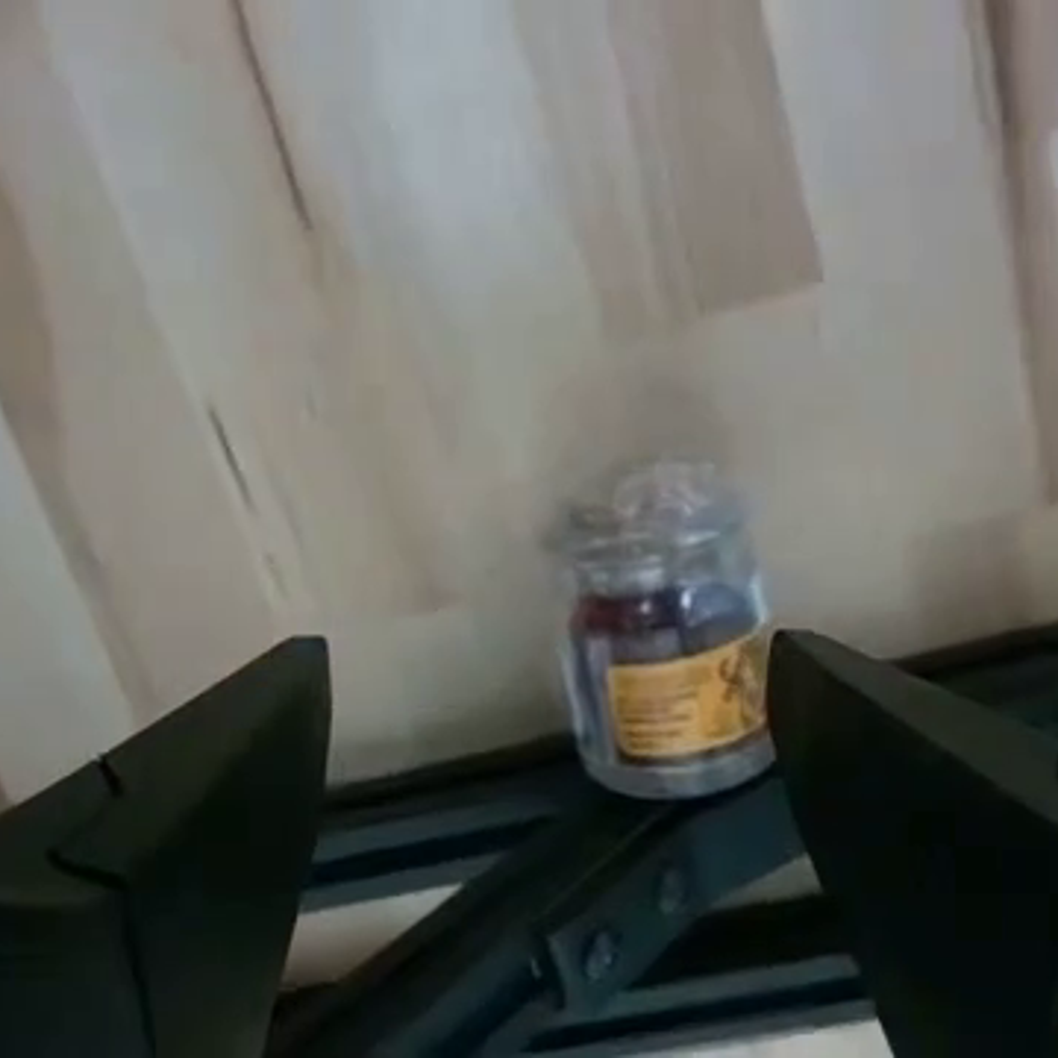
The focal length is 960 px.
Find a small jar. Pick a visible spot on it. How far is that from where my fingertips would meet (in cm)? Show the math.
Where the fingertips would meet: at (573, 684), depth ≈ 10.9 cm
Small jar: at (665, 615), depth ≈ 17.2 cm
Forward = object depth − fingertip depth = 17.2 − 10.9 = 6.3 cm
Right of the fingertips ≈ 2.3 cm
Down from the fingertips ≈ -0.2 cm
Straight-line distance = √(forward² + right² + down²) = √(6.3² + 2.3² + (-0.2)²) = 6.7 cm
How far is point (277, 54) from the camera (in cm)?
18.4
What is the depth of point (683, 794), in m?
0.18
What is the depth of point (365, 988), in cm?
15.4
